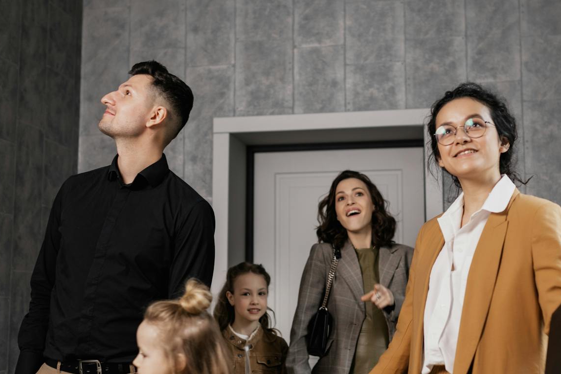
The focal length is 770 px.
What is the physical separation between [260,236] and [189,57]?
3.11ft

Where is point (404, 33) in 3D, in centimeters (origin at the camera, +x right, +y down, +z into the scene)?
(59, -72, 362)

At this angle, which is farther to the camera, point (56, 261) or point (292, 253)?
point (292, 253)

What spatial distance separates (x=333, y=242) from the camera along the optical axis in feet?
9.51

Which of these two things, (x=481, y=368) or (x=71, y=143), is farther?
(x=71, y=143)

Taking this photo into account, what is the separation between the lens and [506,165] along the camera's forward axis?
1.96 m

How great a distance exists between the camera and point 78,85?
3.94 m

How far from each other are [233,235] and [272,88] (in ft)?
2.40

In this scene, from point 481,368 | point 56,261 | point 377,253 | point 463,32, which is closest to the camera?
point 481,368

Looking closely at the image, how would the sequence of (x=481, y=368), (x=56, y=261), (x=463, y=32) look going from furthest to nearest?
(x=463, y=32)
(x=56, y=261)
(x=481, y=368)

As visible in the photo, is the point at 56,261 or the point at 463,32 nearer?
the point at 56,261

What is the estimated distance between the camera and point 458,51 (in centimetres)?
354

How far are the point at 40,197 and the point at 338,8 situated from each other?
5.38ft

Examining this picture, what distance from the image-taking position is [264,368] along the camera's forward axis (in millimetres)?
2788

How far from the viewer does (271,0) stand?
12.5ft

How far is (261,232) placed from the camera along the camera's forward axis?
3904mm

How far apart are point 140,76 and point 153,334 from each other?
0.73 m

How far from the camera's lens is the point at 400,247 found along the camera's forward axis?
2.88 metres

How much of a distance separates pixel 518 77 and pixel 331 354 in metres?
1.61

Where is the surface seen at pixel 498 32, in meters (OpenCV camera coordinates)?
(1.01, -0.72, 3.53)

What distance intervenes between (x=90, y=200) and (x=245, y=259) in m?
1.89

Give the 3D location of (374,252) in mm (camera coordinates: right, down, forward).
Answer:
(356, 247, 2867)

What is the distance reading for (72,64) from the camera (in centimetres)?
388
